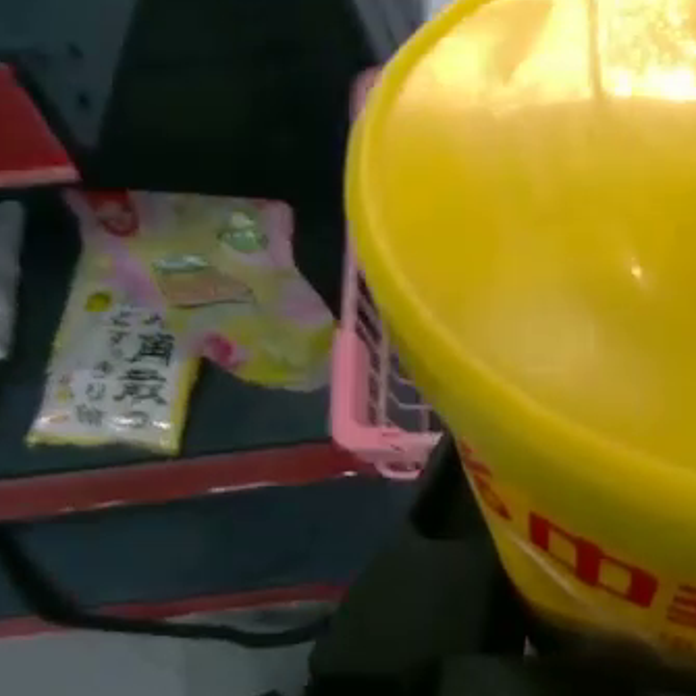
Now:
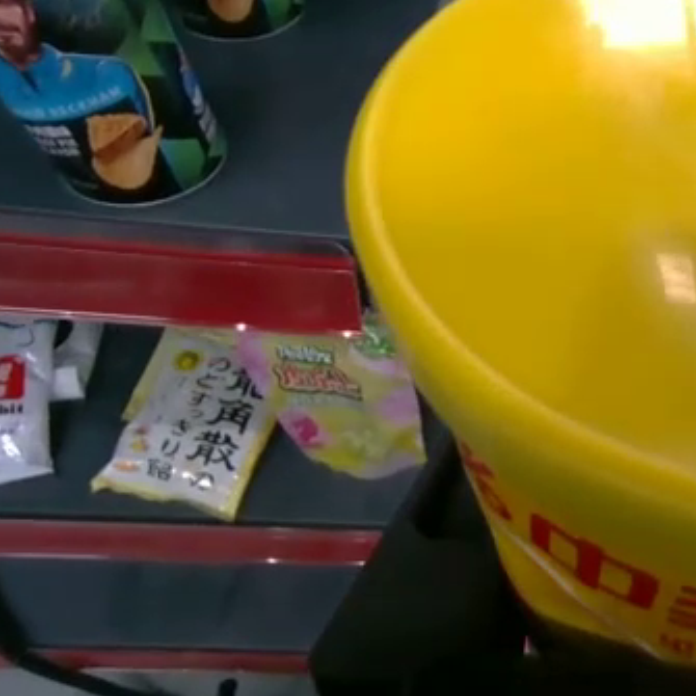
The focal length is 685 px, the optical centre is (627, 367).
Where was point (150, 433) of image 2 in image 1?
[73, 380]
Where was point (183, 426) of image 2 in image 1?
[106, 368]
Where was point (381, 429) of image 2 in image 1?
[293, 332]
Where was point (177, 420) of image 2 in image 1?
[98, 363]
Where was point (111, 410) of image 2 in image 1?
[36, 365]
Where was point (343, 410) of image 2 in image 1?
[246, 318]
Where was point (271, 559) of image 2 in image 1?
[222, 488]
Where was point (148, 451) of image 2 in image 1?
[74, 399]
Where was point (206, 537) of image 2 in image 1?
[154, 475]
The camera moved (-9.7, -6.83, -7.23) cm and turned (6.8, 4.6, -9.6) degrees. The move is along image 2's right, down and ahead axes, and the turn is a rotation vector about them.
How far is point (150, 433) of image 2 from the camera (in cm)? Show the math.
In image 1: (73, 380)
Lens distortion: small
Corrected for the turn = (73, 380) rotated by (-6.8, -4.6, 9.6) degrees = (-26, 361)
Parallax in x = -26 − 150 = -176 px
Pixels from centre = -26 − 627 = -653 px
Depth = (focal length × move right − pixels from centre × move ahead) ÷ parallax = (685 × (-9.7) − (-653) × (-7.23)) ÷ (-176) = (-6644.5 − 4721.19) ÷ (-176) = -11365.69 ÷ (-176) = 64.6 cm
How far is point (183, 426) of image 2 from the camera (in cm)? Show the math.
In image 1: (106, 368)
Lens distortion: small
Corrected for the turn = (106, 368) rotated by (-6.8, -4.6, 9.6) degrees = (15, 354)
Parallax in x = 15 − 183 = -168 px
Pixels from centre = 15 − 627 = -612 px
Depth = (focal length × move right − pixels from centre × move ahead) ÷ parallax = (685 × (-9.7) − (-612) × (-7.23)) ÷ (-168) = (-6644.5 − 4424.76) ÷ (-168) = -11069.26 ÷ (-168) = 65.9 cm
